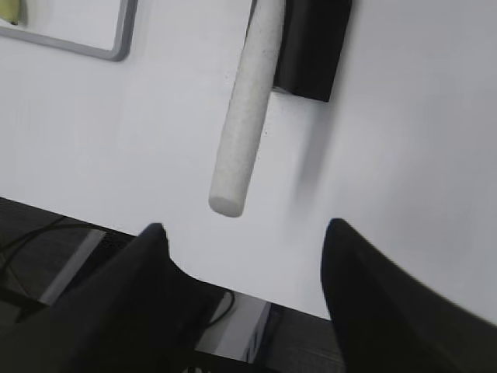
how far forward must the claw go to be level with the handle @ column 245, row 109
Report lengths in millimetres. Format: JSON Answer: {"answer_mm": 75}
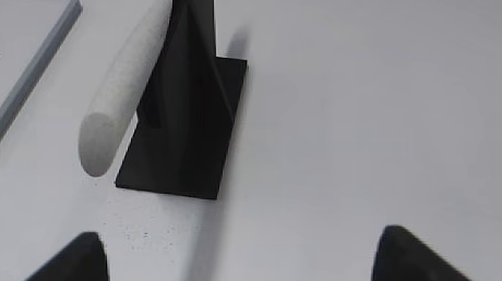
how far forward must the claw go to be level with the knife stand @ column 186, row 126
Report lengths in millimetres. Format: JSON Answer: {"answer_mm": 278}
